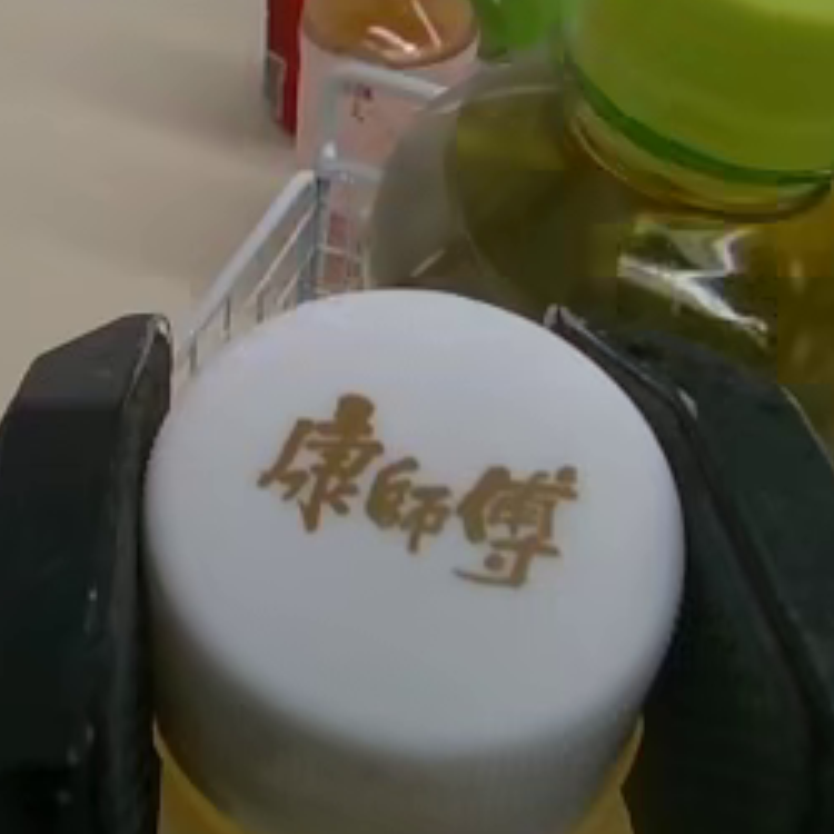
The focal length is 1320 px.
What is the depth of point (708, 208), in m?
0.10
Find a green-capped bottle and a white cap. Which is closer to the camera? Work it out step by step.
Green-capped bottle: at (668, 171), depth: about 9.8 cm
White cap: at (418, 515), depth: about 7.3 cm
Compare the depths: 7.3 < 9.8
Closer to the camera: white cap
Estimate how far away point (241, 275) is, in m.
0.28
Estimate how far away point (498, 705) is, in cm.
6.7
